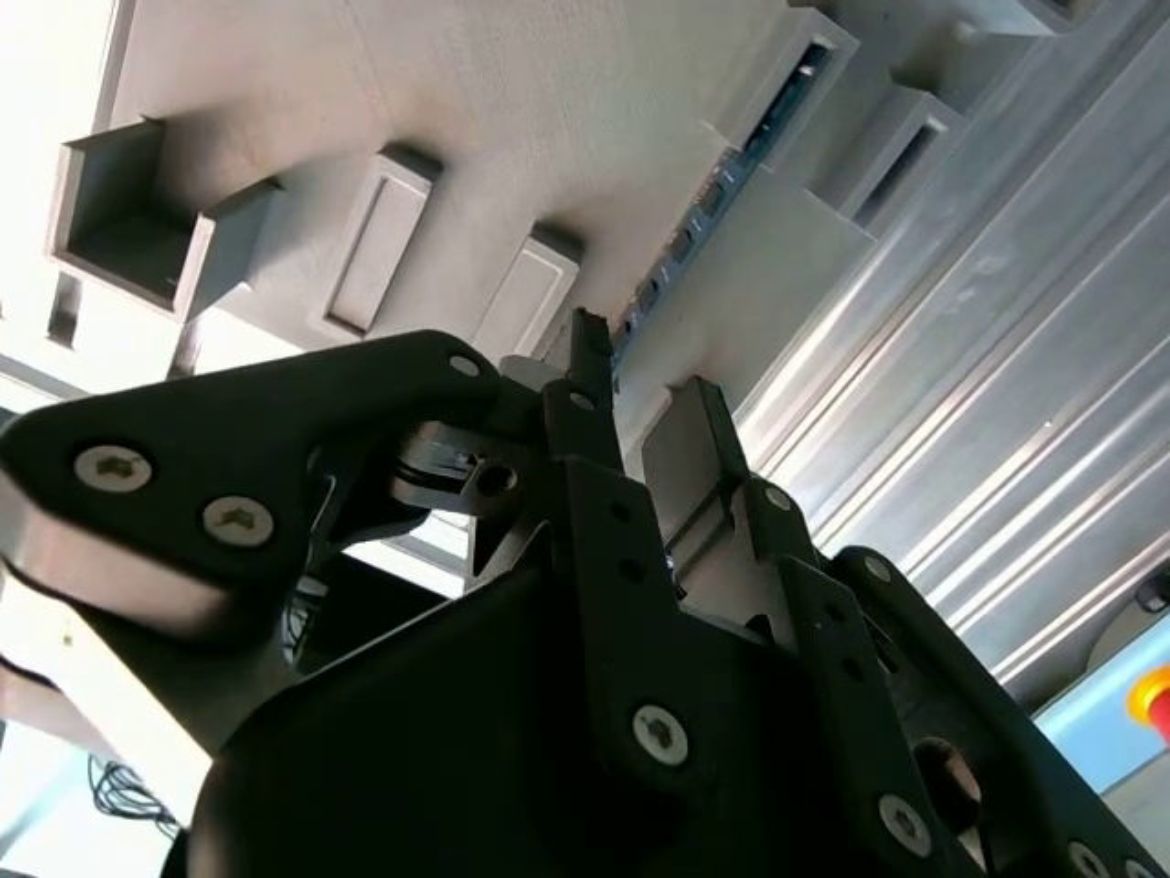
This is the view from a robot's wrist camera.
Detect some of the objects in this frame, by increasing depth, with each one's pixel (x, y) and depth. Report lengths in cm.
- grey rectangular block: [777, 53], 17.8 cm
- grey rectangular block: [905, 139], 18.1 cm
- blue plastic strip: [730, 174], 19.7 cm
- grey rectangular block: [392, 200], 20.4 cm
- grey rectangular block: [534, 288], 21.7 cm

